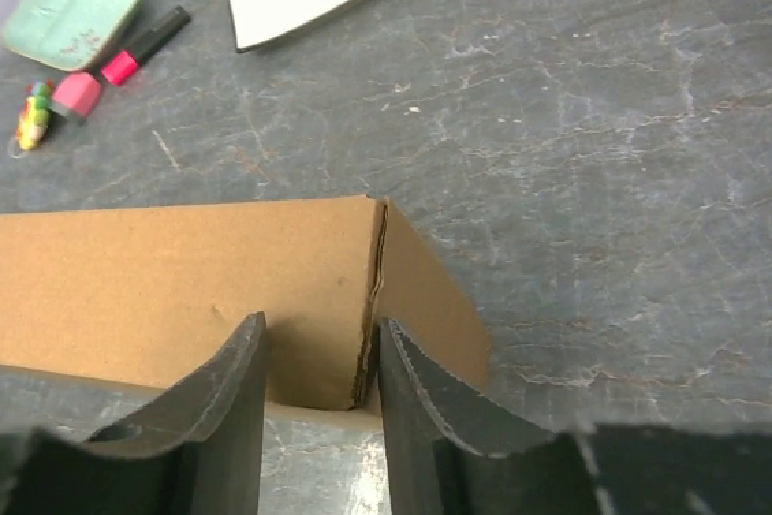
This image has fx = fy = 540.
The lateral shift required before the jaws line up with the cardboard @ column 126, row 295 is 68 millimetres left.
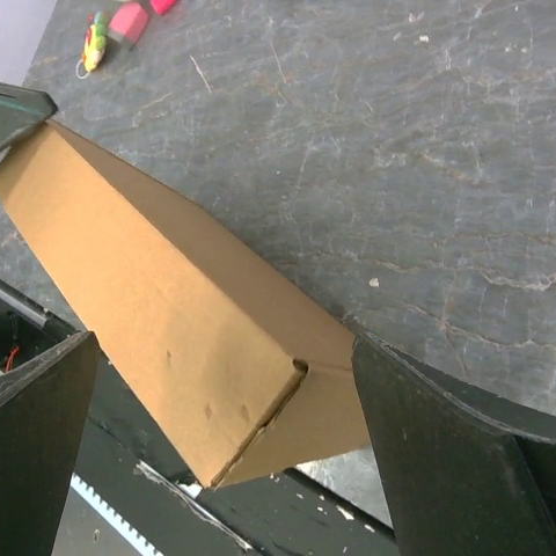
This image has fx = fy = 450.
The lateral shift required before the jaws line up with the cardboard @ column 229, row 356 is 2 millimetres right.
